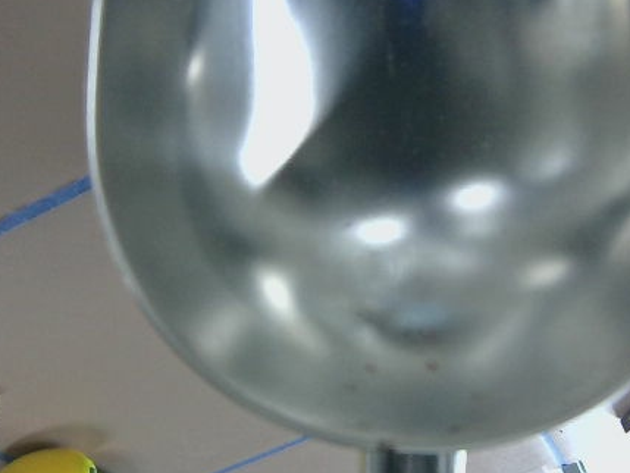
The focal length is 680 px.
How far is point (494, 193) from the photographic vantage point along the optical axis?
0.386 ft

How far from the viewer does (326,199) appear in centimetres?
11.8

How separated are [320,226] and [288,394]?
0.03m

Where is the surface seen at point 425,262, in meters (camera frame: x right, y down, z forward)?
(0.019, 0.004, 0.115)

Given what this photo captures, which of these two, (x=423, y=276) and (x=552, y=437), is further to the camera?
(x=552, y=437)

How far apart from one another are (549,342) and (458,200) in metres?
0.03

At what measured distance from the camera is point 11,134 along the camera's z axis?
13.11 inches

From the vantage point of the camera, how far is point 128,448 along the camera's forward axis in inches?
24.51

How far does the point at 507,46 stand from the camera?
0.12m

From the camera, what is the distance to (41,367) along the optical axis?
1.622 ft

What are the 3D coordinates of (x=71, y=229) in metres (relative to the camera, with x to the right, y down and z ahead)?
(-0.138, -0.004, 0.391)

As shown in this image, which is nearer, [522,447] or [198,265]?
[198,265]

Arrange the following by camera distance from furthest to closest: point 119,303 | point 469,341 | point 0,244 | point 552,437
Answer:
point 552,437, point 119,303, point 0,244, point 469,341

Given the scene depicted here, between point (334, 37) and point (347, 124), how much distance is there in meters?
0.02

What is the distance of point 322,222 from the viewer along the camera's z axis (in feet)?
0.39

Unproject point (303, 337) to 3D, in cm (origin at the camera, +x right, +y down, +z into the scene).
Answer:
(-0.2, 1.7, 11.8)

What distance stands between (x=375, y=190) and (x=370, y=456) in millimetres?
45

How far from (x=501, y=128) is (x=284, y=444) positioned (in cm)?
61.2

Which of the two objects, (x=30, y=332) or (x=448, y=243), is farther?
(x=30, y=332)

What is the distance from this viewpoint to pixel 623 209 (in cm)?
12.3

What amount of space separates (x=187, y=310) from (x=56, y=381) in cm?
42.8

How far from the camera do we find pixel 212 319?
0.412 ft

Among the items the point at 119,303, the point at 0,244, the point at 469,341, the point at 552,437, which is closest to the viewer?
the point at 469,341
